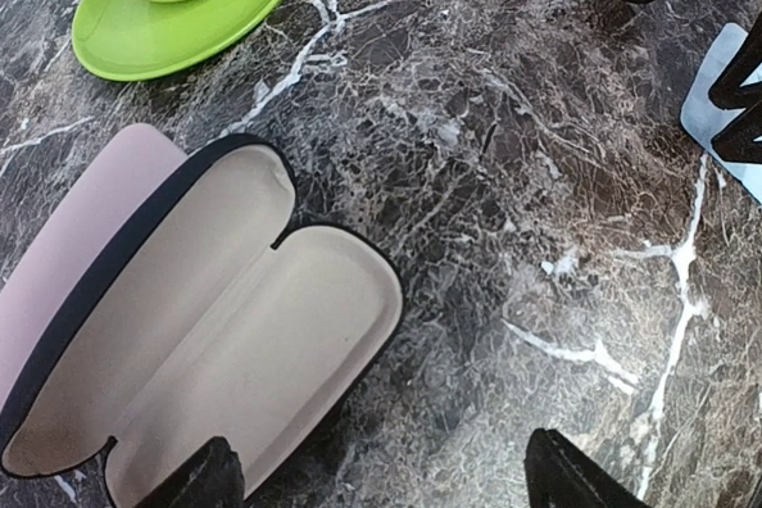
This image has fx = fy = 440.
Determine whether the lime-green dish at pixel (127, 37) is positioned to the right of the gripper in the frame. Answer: No.
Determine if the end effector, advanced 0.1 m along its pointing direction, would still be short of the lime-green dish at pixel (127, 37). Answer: Yes.
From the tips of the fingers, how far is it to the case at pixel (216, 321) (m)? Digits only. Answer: 0.092
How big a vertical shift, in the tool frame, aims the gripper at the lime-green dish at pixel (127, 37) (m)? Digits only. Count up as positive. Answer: 0.101
